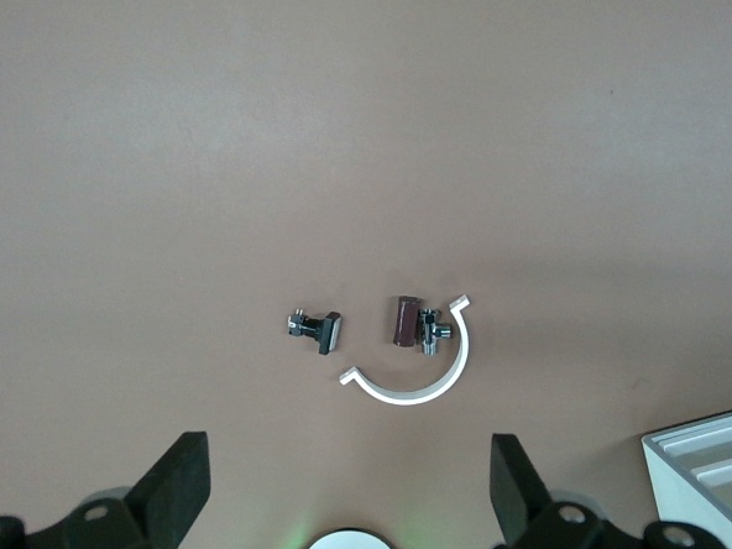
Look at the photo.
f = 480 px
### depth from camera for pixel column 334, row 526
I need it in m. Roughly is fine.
Around 0.69 m.

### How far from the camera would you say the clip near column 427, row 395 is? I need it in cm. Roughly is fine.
Around 63 cm.

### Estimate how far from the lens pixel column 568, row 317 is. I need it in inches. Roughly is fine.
Around 25 in.

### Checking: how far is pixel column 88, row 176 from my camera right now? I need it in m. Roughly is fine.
Around 0.61 m.

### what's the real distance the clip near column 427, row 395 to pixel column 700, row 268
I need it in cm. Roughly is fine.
Around 39 cm.

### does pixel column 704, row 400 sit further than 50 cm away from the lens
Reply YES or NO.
YES.

